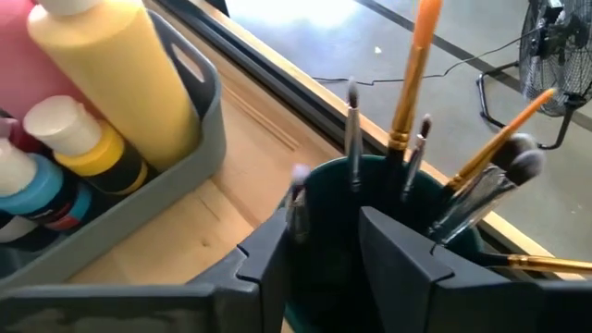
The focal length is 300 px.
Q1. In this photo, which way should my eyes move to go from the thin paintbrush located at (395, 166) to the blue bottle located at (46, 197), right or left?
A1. Left

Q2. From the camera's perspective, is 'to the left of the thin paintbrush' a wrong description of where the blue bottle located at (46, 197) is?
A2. No

